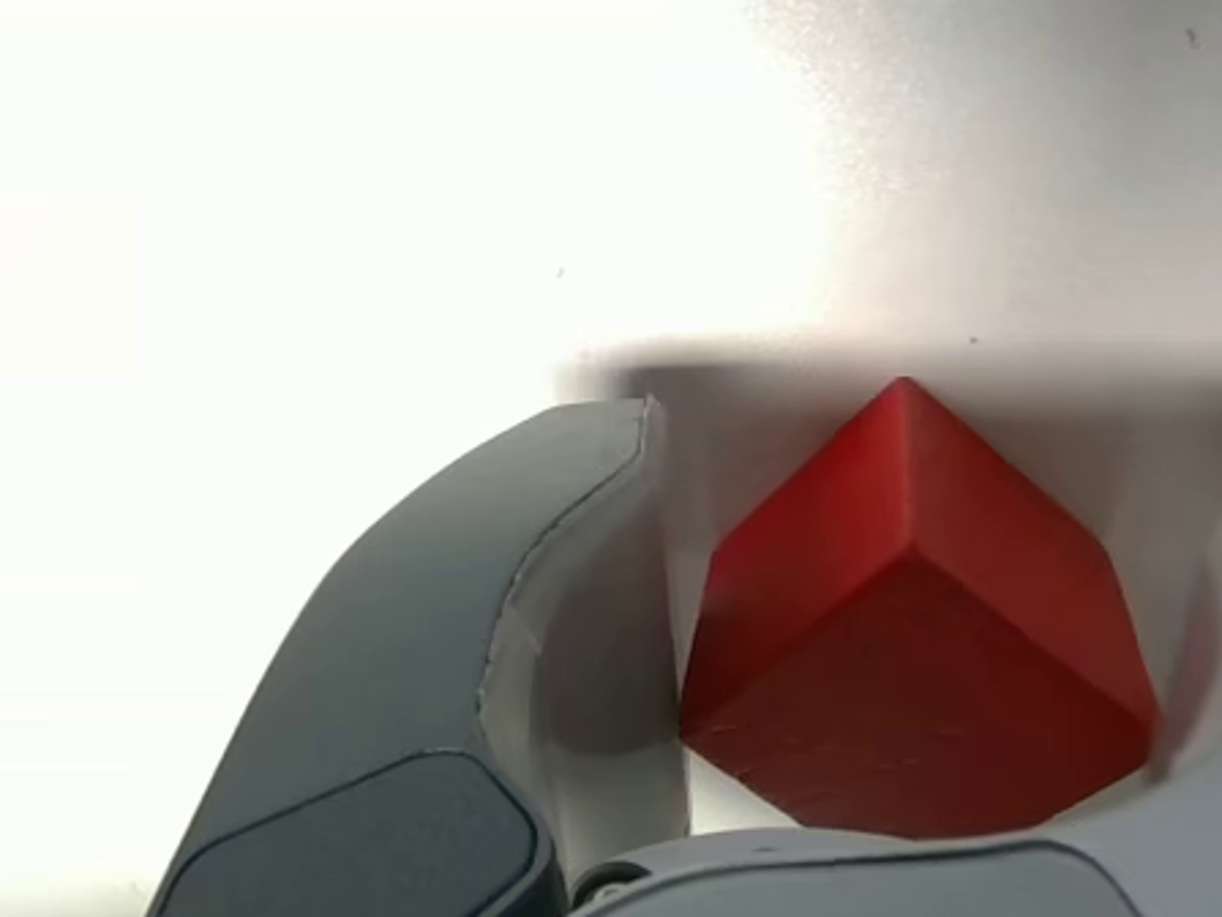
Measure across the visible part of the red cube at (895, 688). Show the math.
Real size ~ 5.5 cm
Opposite edges: (778, 806), (1067, 517)
Apparent size = sqrt((1067 - 778)**2 + (806 - 517)**2) = 409 px
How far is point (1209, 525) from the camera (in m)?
0.145
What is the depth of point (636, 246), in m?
0.138
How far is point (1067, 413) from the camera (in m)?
0.140
